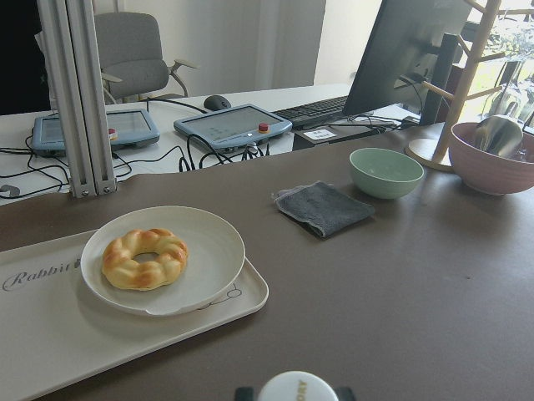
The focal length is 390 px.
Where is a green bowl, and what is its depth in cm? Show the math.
Position in the image: (380, 181)
Edge pixels: (350, 173), (423, 173)
Size in pixels = 423 - 350 = 73 px
True size ≈ 13.5 cm
Depth = focal length × true size / size in pixels = 390 × 13.5 / 73 = 72.1 cm
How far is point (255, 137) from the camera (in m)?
1.112
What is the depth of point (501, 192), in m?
0.762
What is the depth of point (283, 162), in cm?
80.7
